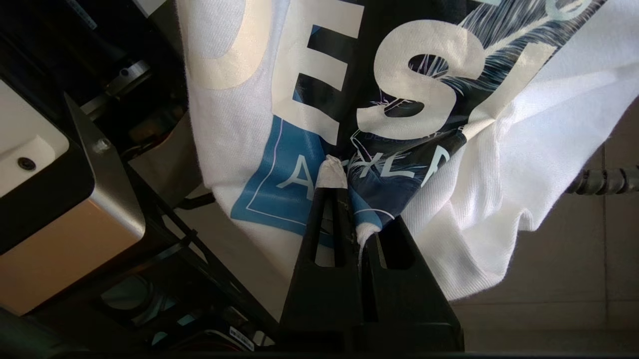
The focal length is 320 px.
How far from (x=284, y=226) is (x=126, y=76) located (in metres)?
0.393

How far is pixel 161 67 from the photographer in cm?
38.5

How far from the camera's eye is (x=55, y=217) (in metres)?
0.235

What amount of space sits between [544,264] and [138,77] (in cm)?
87.9

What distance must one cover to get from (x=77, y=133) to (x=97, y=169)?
0.095 ft

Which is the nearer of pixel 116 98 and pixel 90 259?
pixel 90 259

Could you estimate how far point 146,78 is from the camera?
405 millimetres

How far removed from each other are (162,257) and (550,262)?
0.815m

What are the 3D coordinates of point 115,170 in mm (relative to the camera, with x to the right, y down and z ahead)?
(-156, -6, 248)

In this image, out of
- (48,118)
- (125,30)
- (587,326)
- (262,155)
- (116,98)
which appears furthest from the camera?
(587,326)

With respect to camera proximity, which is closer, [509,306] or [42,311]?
[42,311]

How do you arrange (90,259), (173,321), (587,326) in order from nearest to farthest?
(90,259), (173,321), (587,326)

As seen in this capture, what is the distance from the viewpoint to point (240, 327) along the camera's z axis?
12.27 inches

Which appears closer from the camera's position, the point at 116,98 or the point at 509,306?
the point at 116,98

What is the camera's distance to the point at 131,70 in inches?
15.73

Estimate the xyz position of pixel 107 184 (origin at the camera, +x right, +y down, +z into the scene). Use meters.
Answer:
(-0.154, 0.005, 0.236)

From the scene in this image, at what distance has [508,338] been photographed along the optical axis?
999 millimetres

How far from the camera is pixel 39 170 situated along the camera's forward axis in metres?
0.223

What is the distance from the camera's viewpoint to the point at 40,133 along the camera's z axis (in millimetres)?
214

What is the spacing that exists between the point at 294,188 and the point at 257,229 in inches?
0.80

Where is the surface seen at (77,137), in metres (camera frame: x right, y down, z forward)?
(-0.171, -0.028, 0.229)

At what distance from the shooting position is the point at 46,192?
23.1 centimetres

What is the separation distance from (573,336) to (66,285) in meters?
1.164
